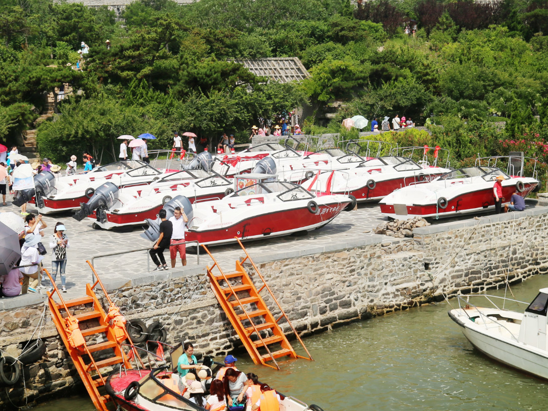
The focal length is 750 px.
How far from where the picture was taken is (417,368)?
14.2 meters

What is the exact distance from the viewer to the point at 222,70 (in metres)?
34.3

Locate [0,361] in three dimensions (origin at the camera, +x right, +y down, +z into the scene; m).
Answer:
(-4.31, 2.45, 11.71)

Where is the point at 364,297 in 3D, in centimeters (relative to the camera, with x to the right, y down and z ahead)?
(203, 207, 1708)

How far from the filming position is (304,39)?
4728 cm

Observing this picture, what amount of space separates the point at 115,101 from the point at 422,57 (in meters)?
18.6

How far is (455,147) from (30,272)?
20.3 m

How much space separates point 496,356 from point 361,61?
27.9 m

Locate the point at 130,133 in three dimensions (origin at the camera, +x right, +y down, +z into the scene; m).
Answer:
(-5.69, -2.85, 29.36)

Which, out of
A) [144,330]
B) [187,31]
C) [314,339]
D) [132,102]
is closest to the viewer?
[144,330]

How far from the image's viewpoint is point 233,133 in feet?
108

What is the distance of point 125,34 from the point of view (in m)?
47.8

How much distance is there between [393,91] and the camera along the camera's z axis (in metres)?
37.4

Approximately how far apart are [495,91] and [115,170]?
84.1ft

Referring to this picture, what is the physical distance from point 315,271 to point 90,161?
44.8 feet

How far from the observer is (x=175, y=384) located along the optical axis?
11.1 metres

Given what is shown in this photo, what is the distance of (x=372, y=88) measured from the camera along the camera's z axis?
38763 mm

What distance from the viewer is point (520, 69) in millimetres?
46495

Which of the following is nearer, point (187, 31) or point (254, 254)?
point (254, 254)

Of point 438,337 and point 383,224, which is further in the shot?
point 383,224

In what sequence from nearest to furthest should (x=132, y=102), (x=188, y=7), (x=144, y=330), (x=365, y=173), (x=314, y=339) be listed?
(x=144, y=330) < (x=314, y=339) < (x=365, y=173) < (x=132, y=102) < (x=188, y=7)

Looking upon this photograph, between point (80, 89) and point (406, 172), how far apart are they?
16.7m

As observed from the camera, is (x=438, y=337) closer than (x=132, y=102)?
Yes
